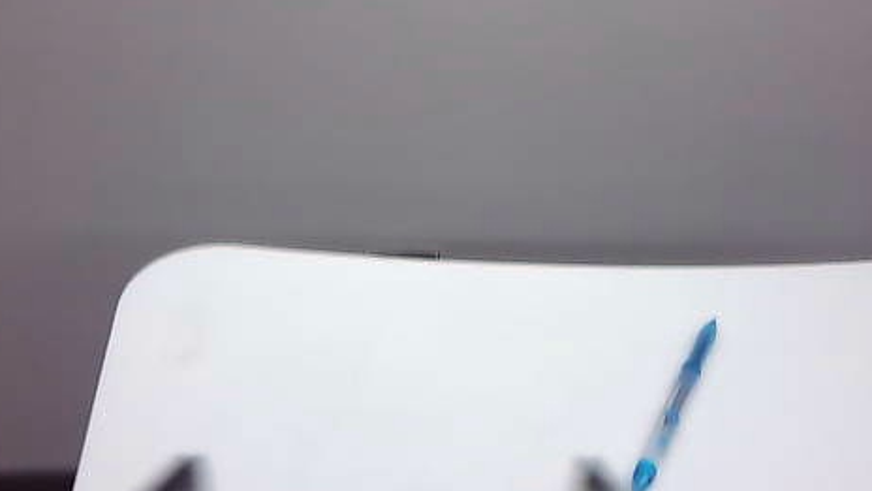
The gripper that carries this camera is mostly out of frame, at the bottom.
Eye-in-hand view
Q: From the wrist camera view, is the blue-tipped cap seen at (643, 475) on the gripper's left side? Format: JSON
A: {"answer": false}
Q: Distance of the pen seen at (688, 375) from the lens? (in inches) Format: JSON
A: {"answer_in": 18.1}
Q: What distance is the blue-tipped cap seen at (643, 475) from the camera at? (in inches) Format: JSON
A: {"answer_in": 15.7}
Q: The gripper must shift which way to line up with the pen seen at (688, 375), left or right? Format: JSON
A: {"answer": "right"}
